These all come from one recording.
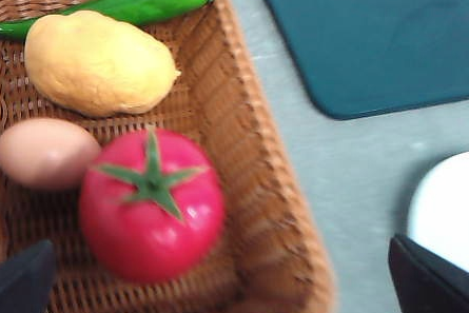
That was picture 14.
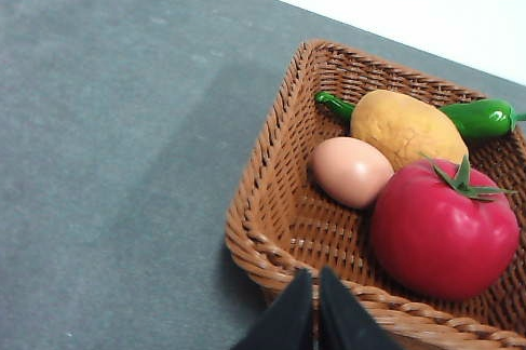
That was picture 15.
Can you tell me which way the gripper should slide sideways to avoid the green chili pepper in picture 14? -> right
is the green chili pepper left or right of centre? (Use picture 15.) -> right
